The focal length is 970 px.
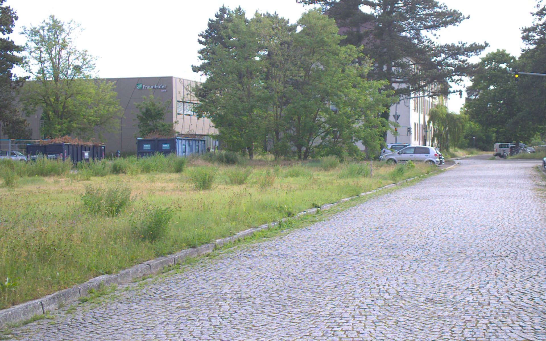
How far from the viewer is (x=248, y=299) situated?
9.68 m

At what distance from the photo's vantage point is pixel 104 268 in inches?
457

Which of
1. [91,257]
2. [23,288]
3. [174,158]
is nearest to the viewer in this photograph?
[23,288]

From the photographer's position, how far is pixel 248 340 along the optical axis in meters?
7.70

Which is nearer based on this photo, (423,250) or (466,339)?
(466,339)

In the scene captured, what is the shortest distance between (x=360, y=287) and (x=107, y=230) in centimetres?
482

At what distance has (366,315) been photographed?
877 cm

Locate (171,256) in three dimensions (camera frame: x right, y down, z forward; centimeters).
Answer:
(-137, 122, 1336)

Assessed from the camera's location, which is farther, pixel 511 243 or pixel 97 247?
pixel 511 243

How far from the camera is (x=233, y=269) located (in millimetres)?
12349

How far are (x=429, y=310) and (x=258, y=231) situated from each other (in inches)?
345

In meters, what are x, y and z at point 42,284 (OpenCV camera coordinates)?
(-2.39, 1.22, 10.18)

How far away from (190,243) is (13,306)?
522cm

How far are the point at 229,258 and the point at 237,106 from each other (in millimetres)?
48283

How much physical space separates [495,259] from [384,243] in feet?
7.63

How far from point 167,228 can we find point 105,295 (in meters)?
3.65

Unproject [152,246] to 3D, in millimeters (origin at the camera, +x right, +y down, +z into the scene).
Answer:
(-1633, 1095, 13444)

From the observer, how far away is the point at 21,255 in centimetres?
1114

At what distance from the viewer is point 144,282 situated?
1165 cm

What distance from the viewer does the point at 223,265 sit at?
42.5ft

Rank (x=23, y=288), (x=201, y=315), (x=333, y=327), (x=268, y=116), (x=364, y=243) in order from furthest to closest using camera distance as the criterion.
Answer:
(x=268, y=116)
(x=364, y=243)
(x=23, y=288)
(x=201, y=315)
(x=333, y=327)

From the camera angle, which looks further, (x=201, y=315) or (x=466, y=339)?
(x=201, y=315)

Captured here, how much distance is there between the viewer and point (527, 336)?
310 inches
